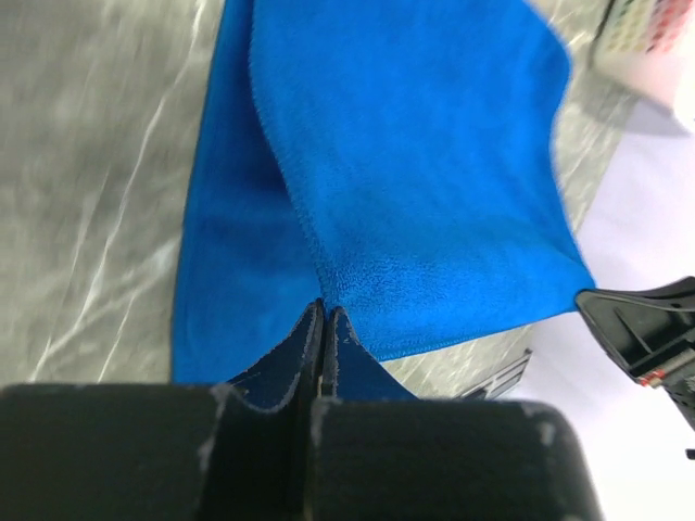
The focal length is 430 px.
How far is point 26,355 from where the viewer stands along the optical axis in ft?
0.611

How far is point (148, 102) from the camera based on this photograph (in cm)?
17.8

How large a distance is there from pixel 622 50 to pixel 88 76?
484mm

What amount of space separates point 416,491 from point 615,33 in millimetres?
547

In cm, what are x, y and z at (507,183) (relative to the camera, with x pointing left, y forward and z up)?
(-13.0, 34.1, 6.4)

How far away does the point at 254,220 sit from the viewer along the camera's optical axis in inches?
9.31

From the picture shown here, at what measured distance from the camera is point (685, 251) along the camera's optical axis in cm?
64.5

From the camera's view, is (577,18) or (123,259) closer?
(123,259)

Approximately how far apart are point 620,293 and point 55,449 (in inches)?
16.51

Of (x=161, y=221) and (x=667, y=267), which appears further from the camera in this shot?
(x=667, y=267)

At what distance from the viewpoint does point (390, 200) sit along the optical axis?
0.787ft

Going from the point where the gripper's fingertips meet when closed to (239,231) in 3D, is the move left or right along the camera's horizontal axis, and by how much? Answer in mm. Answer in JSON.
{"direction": "left", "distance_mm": 52}

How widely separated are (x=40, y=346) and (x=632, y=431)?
859 millimetres

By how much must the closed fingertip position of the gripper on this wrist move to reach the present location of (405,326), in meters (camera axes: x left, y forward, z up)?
(-0.033, 0.043, -0.011)

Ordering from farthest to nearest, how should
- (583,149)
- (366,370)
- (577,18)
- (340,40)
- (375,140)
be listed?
(583,149) → (577,18) → (375,140) → (340,40) → (366,370)

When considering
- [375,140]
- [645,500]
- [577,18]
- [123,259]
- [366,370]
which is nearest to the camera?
[366,370]

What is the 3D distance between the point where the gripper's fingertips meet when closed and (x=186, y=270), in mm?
107

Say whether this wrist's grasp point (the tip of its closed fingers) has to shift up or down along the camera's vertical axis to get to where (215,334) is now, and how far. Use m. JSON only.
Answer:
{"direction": "down", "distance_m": 0.025}

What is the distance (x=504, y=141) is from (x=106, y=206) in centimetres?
29.6

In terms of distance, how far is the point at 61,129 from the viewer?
16.1cm

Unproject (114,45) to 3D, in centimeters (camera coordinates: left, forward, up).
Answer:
(8.9, 16.1, 8.4)

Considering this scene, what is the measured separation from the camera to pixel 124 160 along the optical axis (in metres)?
0.180

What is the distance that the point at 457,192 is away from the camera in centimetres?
29.3

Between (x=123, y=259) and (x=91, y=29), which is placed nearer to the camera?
(x=91, y=29)

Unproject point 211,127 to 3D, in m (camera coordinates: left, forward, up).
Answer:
(0.063, 0.198, 0.064)

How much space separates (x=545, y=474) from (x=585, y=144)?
0.644m

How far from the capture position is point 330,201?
0.204 meters
